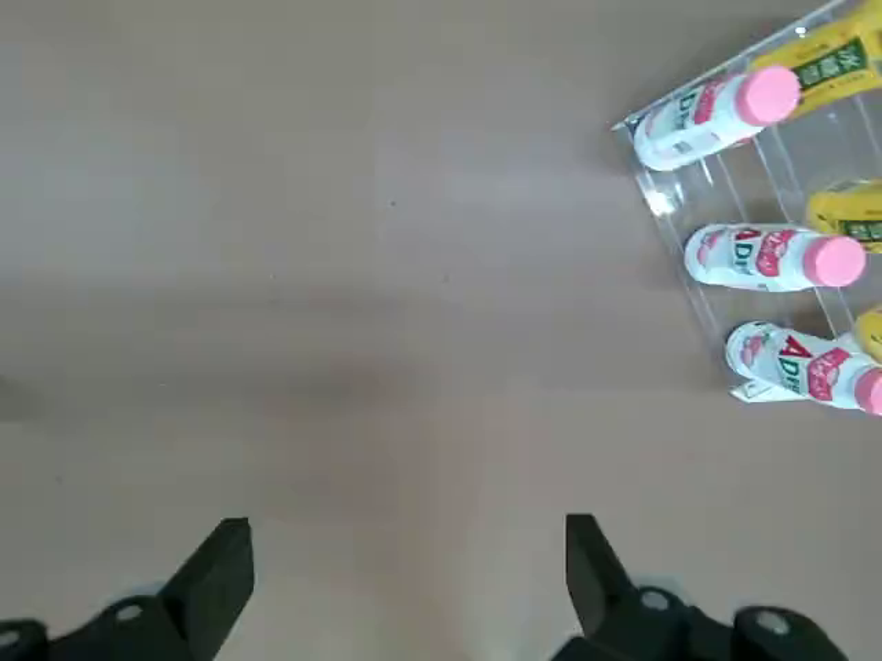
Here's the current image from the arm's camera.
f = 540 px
- What is the fingertip distance to the round pink cap near column 766, row 97? [cm]
= 40.9
- the white bottle near column 724, row 110 less than 59 centimeters from the end effector fingertips
(Y/N)
= Y.
